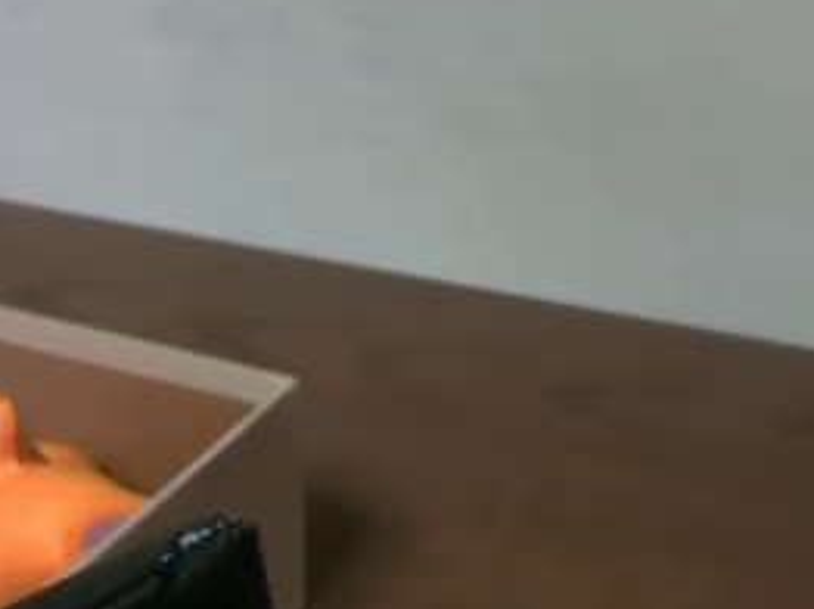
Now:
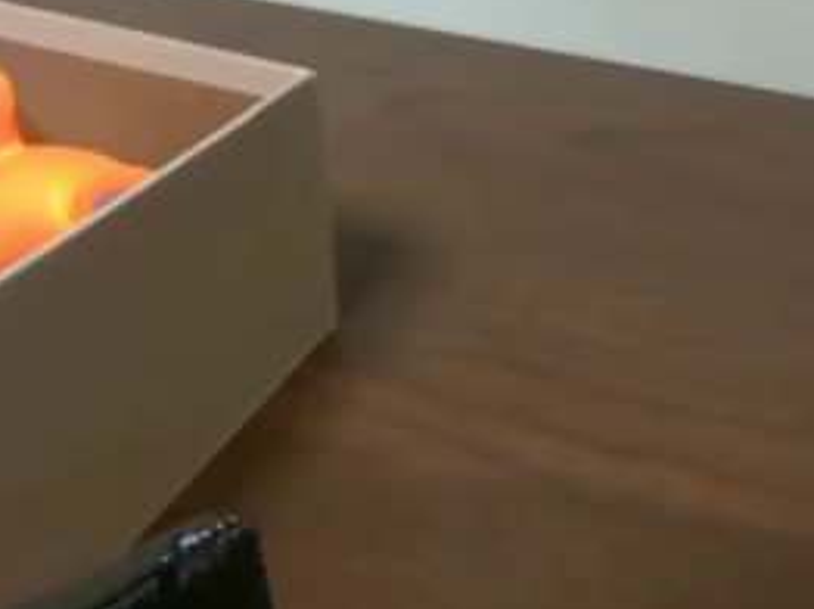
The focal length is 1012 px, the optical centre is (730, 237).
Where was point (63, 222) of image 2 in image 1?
[57, 561]
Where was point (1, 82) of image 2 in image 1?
[4, 409]
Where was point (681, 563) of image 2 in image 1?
out of view
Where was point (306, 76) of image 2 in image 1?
[290, 385]
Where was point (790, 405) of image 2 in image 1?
out of view
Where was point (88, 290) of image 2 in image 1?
out of view
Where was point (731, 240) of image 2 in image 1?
[690, 502]
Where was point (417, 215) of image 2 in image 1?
[387, 483]
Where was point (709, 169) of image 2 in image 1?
[670, 423]
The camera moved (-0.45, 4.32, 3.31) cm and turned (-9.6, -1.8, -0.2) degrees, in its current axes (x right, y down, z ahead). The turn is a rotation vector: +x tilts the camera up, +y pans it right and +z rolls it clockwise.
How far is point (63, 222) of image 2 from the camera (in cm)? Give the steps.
In image 1: (57, 561)
Lens distortion: too large to triangulate
Estimated depth ≈ 26.1 cm
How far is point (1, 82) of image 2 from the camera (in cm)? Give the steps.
In image 1: (4, 409)
Lens distortion: too large to triangulate
Estimated depth ≈ 29.3 cm
